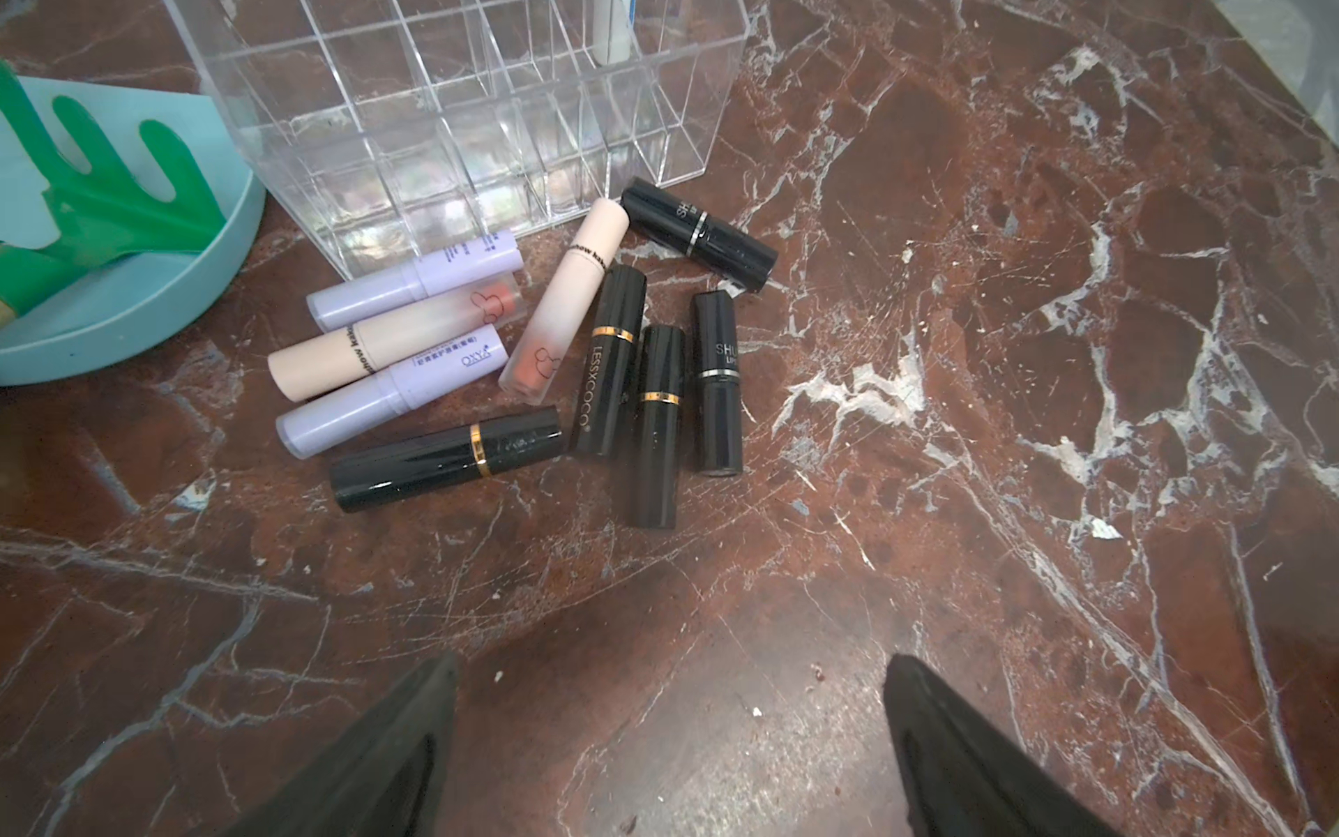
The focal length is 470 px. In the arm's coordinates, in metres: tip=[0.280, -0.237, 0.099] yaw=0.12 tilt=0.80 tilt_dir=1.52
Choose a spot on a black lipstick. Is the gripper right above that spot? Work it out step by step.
Black lipstick: at (392, 472)
Going straight down, the gripper lands at: (625, 635)
Error right in the picture: about -0.085 m
Error up in the picture: about 0.053 m
Picture right, in the arm's axes = (cos(yaw), sin(yaw)) = (cos(0.12), sin(0.12)) = (0.993, 0.120)
Picture up, in the arm's axes = (-sin(yaw), cos(yaw)) = (-0.120, 0.993)
Move = error right * picture right + error up * picture up = -0.085 * (0.993, 0.120) + 0.053 * (-0.120, 0.993) = (-0.091, 0.042) m
Target = tip + move = (0.280, -0.237) + (-0.091, 0.042) = (0.189, -0.195) m
Distance to move = sqrt((-0.091)^2 + 0.042^2) = 0.100 m
Lined up (within 0.02 m)? 0.100 >= 0.02, so no
